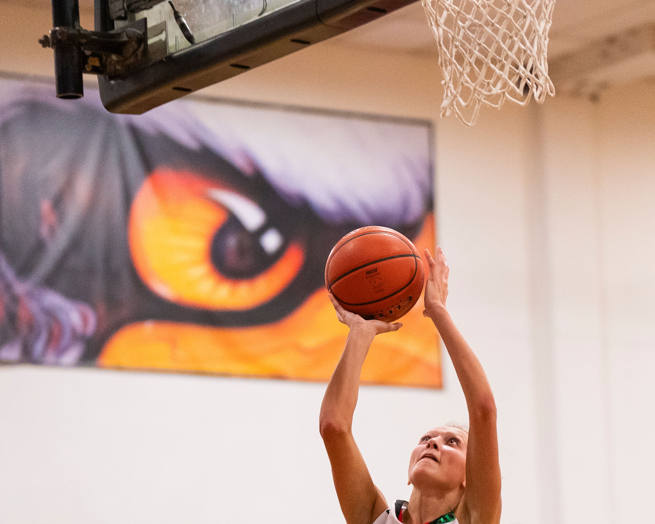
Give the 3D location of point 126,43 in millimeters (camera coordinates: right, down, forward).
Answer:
(-583, -632, 5363)

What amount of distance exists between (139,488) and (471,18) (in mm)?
4314

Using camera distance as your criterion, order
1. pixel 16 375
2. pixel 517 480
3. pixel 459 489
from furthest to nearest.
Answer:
pixel 517 480 > pixel 16 375 > pixel 459 489

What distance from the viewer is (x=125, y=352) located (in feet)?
32.8

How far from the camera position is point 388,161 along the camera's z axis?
1166 cm

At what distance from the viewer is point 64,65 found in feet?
17.1

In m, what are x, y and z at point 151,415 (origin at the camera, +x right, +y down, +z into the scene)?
(-0.96, 0.83, 10.03)

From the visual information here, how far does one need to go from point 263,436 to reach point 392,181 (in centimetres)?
202

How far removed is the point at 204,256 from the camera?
10531 millimetres

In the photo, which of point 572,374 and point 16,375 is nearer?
point 16,375

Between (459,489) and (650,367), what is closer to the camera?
(459,489)

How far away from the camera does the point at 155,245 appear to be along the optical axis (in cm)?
1034

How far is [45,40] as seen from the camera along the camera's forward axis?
5.27 metres

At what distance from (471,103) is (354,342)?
17.5 feet

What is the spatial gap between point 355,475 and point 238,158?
21.2 feet

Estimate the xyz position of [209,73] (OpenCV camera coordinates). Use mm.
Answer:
(-326, -520, 5102)

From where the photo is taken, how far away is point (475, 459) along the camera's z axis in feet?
14.1

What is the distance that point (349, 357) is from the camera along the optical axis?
4457 mm

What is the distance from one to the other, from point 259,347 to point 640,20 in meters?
3.15

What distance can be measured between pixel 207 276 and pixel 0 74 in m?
1.64

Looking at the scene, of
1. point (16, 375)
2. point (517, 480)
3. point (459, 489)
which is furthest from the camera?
point (517, 480)

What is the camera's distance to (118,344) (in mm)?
9984

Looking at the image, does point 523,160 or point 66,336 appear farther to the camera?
point 523,160
